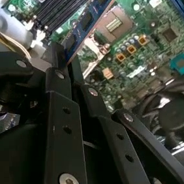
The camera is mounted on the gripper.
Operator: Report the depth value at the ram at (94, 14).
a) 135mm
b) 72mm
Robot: a) 135mm
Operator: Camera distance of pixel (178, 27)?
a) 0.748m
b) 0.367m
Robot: b) 0.367m
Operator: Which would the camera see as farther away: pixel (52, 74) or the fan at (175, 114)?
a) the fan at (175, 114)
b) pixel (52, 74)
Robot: a) the fan at (175, 114)
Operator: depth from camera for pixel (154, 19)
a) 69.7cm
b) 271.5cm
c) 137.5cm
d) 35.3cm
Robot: d) 35.3cm
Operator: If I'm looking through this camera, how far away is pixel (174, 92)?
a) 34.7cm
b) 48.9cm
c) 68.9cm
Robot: a) 34.7cm
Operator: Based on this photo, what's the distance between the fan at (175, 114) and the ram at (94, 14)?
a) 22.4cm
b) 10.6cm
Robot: a) 22.4cm
